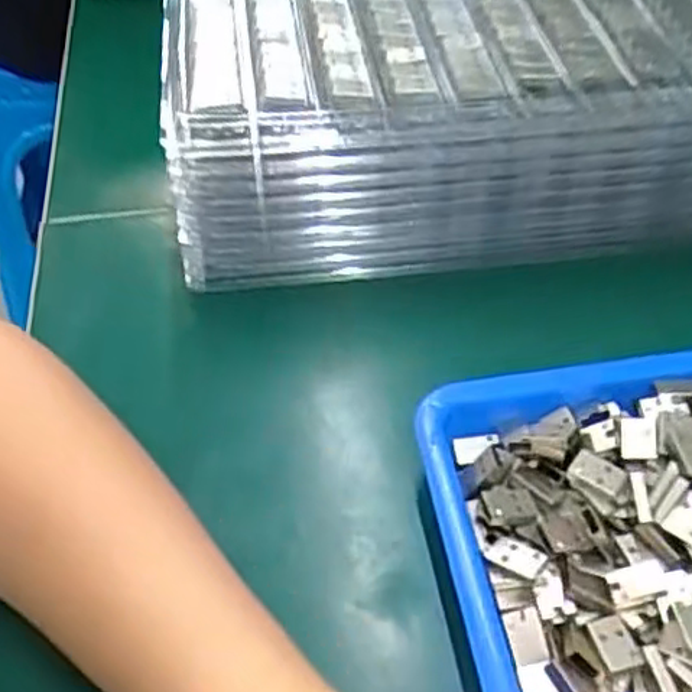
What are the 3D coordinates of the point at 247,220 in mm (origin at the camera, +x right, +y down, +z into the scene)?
(-44, -56, 395)

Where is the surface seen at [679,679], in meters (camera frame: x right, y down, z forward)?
(0.102, 0.102, 0.251)

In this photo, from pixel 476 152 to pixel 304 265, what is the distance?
0.094m

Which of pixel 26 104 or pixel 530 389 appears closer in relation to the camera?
pixel 530 389

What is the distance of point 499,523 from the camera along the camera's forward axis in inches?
11.13

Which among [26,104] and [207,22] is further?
[26,104]

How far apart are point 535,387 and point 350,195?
0.403 feet

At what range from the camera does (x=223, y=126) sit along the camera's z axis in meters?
0.364

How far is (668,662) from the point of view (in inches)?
9.96

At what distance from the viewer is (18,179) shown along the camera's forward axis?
1325 mm

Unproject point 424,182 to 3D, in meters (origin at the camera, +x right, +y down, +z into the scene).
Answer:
(0.035, -0.072, 0.385)

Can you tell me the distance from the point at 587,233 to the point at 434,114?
0.101 metres

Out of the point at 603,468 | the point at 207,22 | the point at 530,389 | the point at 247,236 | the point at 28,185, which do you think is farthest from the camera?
the point at 28,185

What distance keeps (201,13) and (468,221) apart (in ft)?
0.655

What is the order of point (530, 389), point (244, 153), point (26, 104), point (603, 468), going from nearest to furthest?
point (603, 468), point (530, 389), point (244, 153), point (26, 104)

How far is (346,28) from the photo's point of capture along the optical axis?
1.369ft

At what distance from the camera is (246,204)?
1.264 feet

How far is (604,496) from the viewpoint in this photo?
28.7cm

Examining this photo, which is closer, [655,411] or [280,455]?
[655,411]

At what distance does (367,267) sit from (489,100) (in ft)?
0.306

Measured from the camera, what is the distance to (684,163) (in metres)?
0.393

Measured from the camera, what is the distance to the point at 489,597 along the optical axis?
27.6 centimetres

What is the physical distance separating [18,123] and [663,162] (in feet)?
3.366
